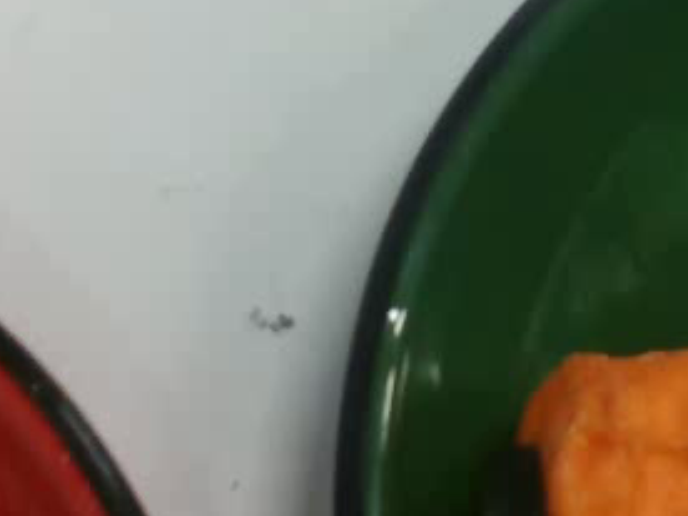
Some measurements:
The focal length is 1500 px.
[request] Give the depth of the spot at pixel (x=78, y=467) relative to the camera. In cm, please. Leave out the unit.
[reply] 21.7
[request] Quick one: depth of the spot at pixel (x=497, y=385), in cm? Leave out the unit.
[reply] 23.1
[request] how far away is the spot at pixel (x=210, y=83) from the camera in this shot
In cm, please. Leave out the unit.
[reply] 26.6
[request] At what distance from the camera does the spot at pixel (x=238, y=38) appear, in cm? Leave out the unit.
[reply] 26.7
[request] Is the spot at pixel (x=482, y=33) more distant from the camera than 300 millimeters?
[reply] No
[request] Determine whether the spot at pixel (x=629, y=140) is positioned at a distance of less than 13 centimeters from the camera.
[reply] No
